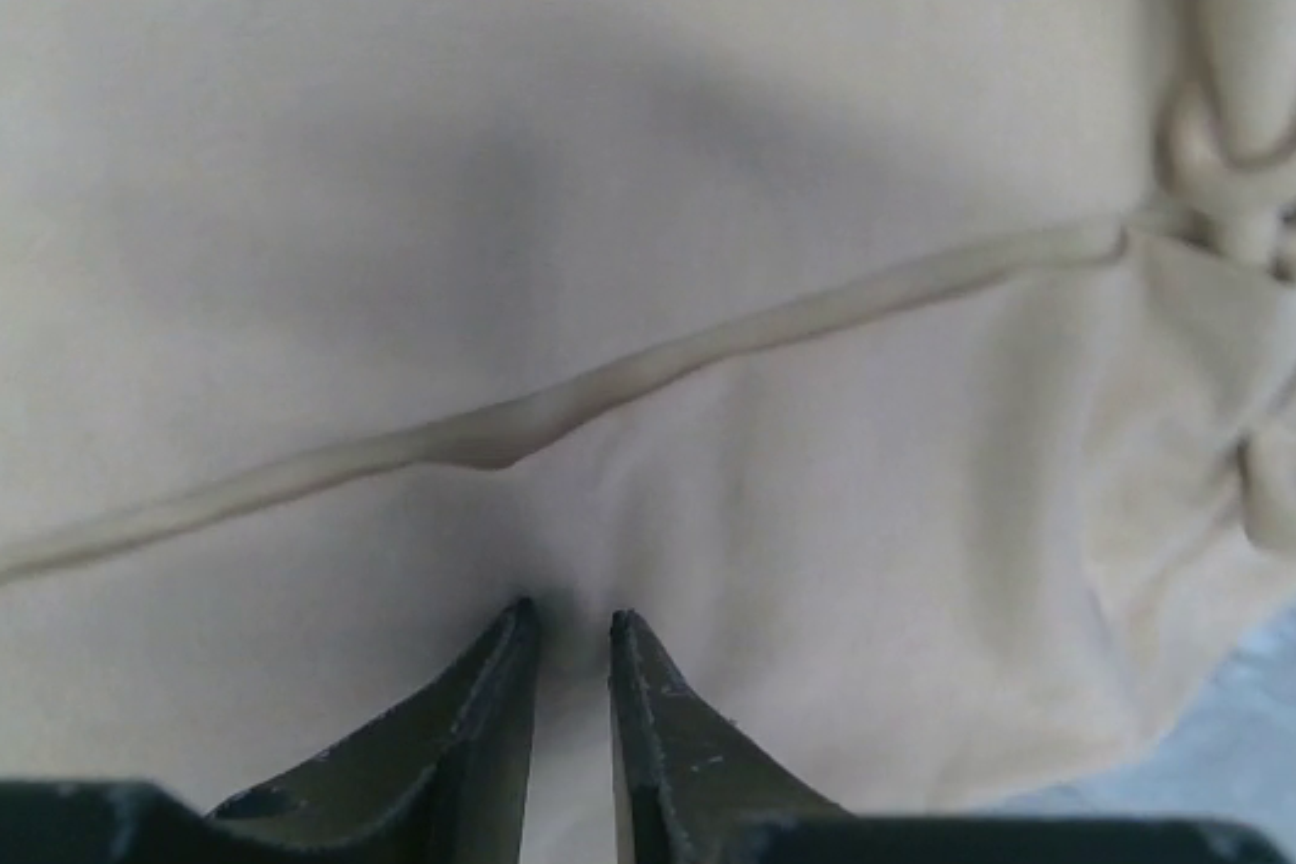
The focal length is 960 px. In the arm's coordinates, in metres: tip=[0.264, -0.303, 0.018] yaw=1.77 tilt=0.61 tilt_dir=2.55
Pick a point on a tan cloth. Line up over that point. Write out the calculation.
Tan cloth: pixel (447, 211)
Where the gripper would land: (547, 600)
Error right in the picture ≈ -0.012 m
Error up in the picture ≈ 0.063 m
Picture right, in the arm's axes = (cos(yaw), sin(yaw)) = (cos(1.77), sin(1.77)) = (-0.198, 0.980)
Picture up, in the arm's axes = (-sin(yaw), cos(yaw)) = (-0.980, -0.198)
Move = error right × picture right + error up × picture up = -0.012 × (-0.198, 0.980) + 0.063 × (-0.980, -0.198) = (-0.059, -0.024) m
Target = tip + move = (0.264, -0.303) + (-0.059, -0.024) = (0.205, -0.327) m
Length of the move = √((-0.059)² + (-0.024)²) = 0.064 m
Lined up before the move (within 0.02 m)? 0.064 ≥ 0.02, so no
